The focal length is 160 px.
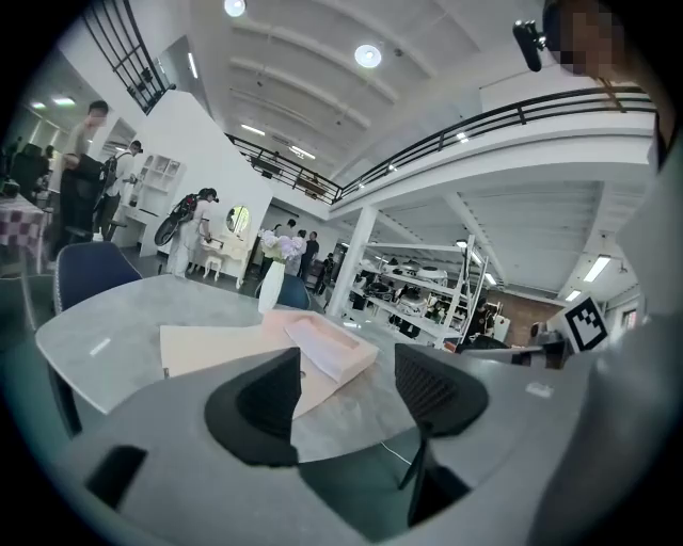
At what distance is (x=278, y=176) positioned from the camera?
4557mm

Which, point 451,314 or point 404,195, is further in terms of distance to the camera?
point 404,195

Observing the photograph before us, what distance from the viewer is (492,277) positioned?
151.33 inches

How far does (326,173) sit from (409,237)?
5.405 m

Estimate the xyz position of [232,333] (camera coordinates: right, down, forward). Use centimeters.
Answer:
(-30.7, 17.1, 37.1)

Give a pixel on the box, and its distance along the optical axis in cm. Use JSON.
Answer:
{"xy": [319, 347], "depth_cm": 43.7}

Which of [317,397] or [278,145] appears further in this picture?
[278,145]

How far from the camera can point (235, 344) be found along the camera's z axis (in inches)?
13.03

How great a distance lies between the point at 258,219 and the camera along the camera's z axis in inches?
116.37

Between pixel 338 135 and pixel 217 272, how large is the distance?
623.4cm

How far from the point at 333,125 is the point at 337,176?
2115 millimetres

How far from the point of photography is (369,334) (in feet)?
2.707

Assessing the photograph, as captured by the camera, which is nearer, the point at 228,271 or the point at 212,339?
the point at 212,339

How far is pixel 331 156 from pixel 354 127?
2079 millimetres

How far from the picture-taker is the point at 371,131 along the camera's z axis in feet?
14.268

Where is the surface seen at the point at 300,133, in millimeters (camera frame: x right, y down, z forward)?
(-1859, -5751, 5441)

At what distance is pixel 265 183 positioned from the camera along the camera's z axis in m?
2.936

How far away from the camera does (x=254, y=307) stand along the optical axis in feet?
1.991
